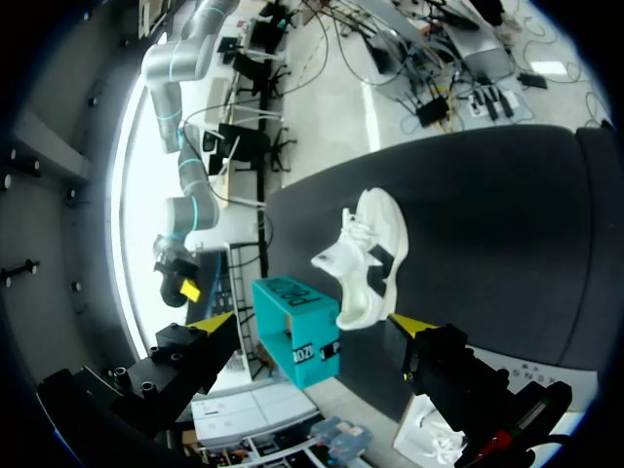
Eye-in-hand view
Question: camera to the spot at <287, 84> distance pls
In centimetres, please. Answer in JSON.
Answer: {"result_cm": 244.8}

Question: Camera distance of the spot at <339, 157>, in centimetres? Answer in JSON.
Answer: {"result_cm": 167.3}

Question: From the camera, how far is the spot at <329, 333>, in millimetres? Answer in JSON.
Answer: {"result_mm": 563}

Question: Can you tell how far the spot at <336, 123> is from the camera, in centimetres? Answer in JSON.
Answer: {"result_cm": 165.5}

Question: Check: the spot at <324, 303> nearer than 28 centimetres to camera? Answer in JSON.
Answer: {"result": false}

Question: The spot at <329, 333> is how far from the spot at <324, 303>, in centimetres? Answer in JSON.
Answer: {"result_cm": 9.5}

